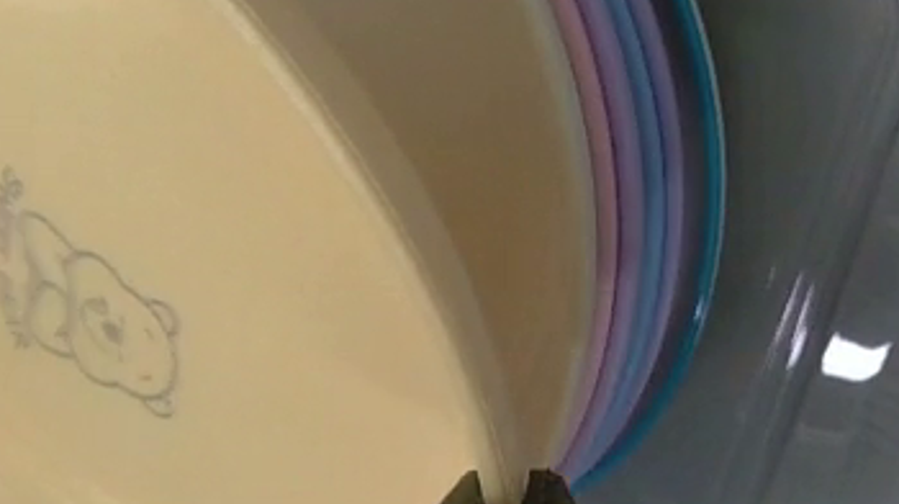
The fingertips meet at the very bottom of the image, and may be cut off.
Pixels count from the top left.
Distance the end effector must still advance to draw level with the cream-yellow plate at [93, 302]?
4.5 centimeters.
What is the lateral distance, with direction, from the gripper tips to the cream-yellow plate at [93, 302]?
Left by 7.8 centimeters.
